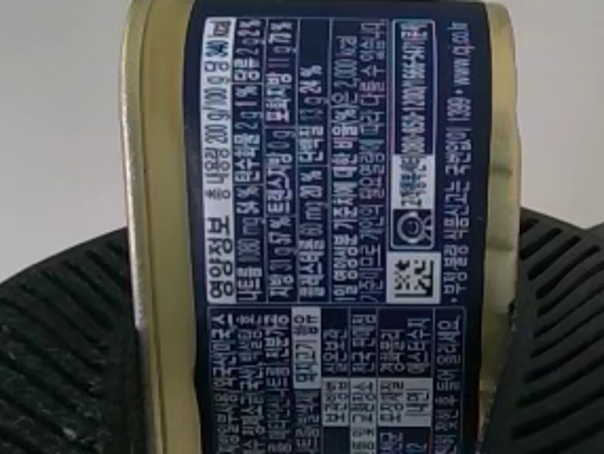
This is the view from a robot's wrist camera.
How far is the spot at 583,138 away from the can near 341,334?
A. 107 millimetres
B. 227 millimetres
C. 483 millimetres
B
What is the true 3D distance from the spot at 167,108 to the spot at 24,136?
A. 158 millimetres
B. 320 millimetres
B
I need to know if the can near 341,334 is closer than 200 millimetres to the camera.
A. No
B. Yes
B
Determine whether the spot at 583,138 or the spot at 383,372 is closer to the camera.
A. the spot at 583,138
B. the spot at 383,372
B
Depth of the spot at 355,246 from the viewer?
A. 98 millimetres
B. 163 millimetres
C. 59 millimetres
D. 270 millimetres
A
Is the gap between the camera and the spot at 167,108 smaller than 76 millimetres?
A. No
B. Yes
A
